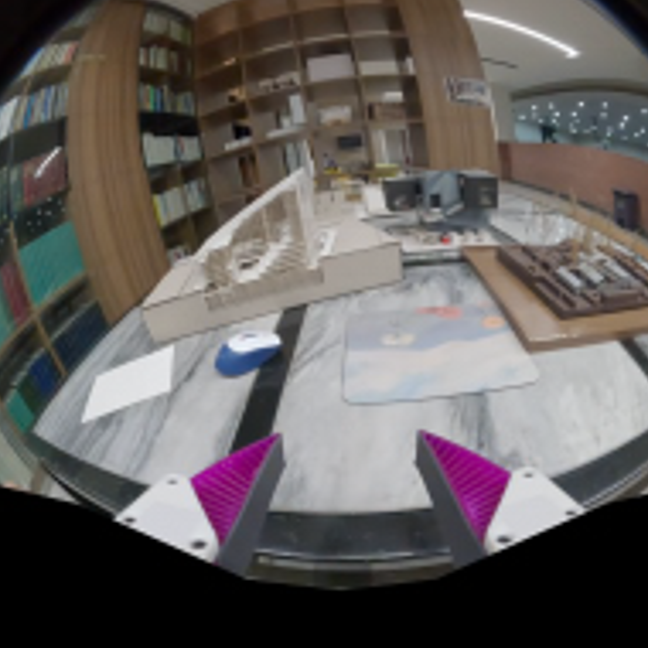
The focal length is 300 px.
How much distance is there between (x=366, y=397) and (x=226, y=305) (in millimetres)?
342

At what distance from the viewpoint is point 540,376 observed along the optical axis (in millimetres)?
301

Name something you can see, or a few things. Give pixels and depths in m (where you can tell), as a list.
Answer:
- glass table [352,434]
- pale rectangular mouse mat [414,352]: 0.397 m

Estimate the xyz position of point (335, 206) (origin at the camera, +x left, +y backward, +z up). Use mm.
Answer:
(-59, -1535, 639)

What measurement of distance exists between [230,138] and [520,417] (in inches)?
153.35

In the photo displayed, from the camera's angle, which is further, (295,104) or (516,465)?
(295,104)

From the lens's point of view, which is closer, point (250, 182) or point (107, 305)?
point (107, 305)

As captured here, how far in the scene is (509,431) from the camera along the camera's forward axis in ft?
0.827

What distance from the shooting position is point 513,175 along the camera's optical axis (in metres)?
5.152

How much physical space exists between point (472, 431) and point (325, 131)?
119.36 inches

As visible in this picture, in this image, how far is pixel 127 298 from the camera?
1.592 meters

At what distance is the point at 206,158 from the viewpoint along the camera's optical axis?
2.527 meters

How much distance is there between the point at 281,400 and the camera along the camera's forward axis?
369mm

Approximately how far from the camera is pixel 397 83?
2.233 meters

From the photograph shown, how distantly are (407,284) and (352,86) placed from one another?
117.32 inches

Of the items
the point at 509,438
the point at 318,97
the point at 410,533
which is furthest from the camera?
the point at 318,97

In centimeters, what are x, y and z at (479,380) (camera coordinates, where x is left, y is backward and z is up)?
(-18.8, -32.5, -7.0)

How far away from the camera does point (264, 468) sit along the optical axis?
119 mm
